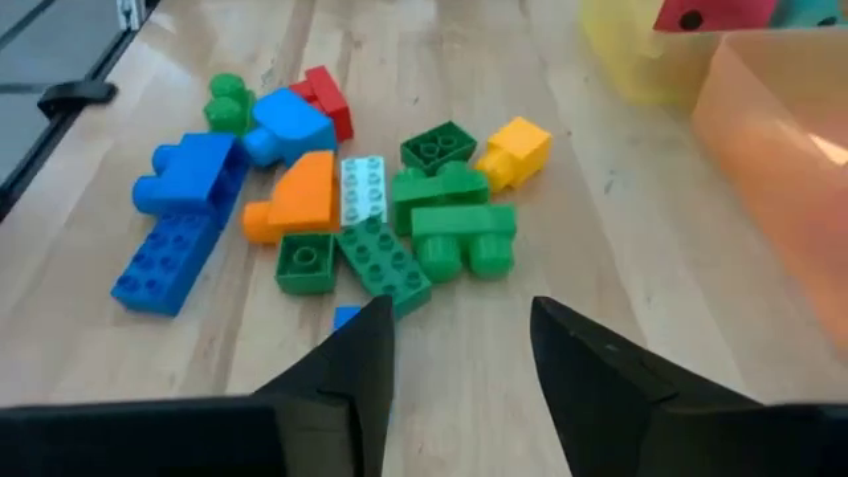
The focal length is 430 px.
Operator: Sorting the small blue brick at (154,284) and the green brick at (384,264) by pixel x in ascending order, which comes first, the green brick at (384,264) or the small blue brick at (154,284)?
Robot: the small blue brick
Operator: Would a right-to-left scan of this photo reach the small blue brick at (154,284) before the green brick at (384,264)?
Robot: no
